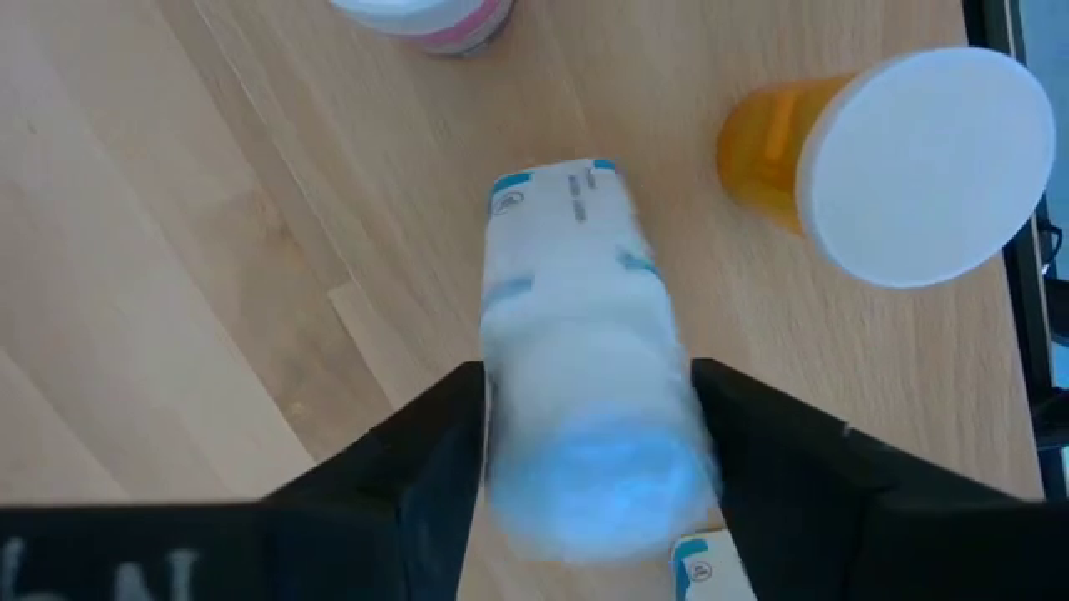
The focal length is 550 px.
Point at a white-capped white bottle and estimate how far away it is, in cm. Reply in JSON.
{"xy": [598, 469], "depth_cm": 8.1}
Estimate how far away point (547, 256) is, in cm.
11.2
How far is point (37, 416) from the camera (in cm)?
24.2
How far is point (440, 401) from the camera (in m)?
0.085
